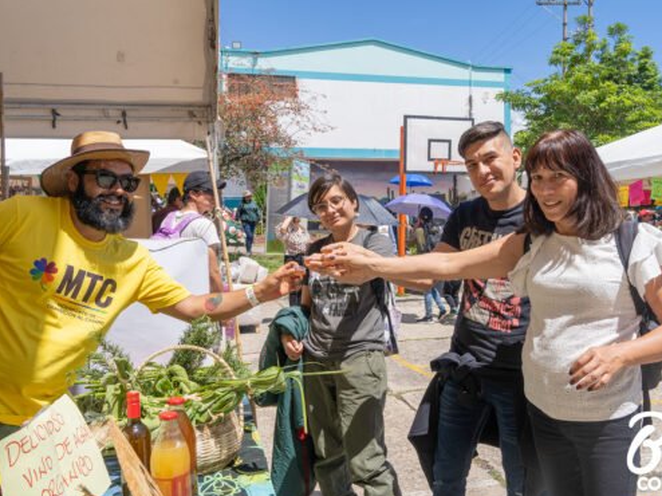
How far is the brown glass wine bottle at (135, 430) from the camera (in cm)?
154.9
